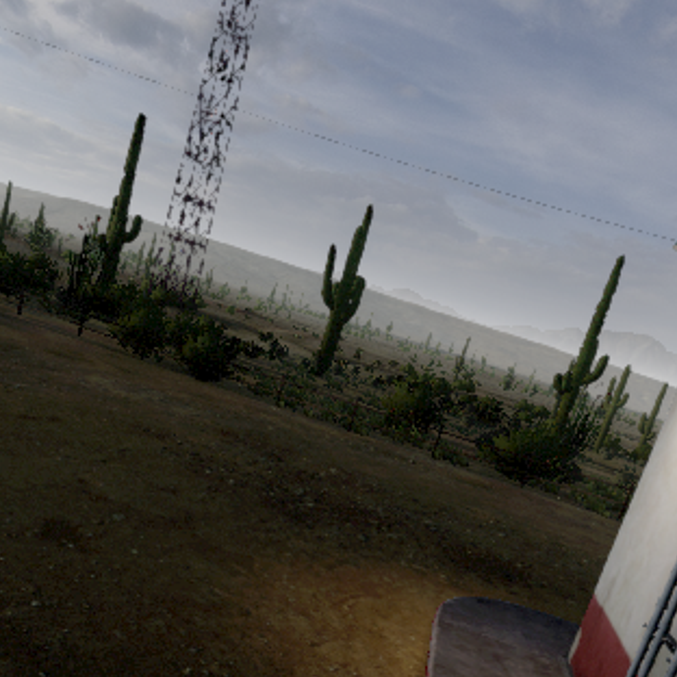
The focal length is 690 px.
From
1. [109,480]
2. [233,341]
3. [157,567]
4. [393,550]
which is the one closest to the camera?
[157,567]

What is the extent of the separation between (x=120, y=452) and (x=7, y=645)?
5.61m

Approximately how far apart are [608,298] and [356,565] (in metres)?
33.1

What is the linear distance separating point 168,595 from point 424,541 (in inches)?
196

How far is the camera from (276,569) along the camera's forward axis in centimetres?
703

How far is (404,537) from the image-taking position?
9707 millimetres

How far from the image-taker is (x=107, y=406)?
41.1ft

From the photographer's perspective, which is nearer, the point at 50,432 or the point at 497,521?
the point at 50,432

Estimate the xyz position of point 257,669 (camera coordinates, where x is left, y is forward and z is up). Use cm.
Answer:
(62, 495, -255)

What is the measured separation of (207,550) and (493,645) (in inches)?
122

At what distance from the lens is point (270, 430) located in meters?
15.3

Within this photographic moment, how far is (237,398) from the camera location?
2020 cm

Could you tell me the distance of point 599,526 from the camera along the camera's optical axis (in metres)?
16.4

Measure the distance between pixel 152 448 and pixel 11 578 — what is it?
5.38 meters

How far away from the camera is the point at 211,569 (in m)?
6.49

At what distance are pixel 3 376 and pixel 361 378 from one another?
40.5 meters

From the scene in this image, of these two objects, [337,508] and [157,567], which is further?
[337,508]

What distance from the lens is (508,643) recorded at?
6.90 metres

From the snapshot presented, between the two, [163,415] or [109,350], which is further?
[109,350]

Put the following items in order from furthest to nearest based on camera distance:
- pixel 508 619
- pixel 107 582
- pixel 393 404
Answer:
pixel 393 404 > pixel 508 619 > pixel 107 582

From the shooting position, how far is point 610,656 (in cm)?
574

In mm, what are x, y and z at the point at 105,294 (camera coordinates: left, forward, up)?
(11040, 32766, 1900)

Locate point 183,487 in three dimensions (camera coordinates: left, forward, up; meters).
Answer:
(2.08, 8.91, -2.00)
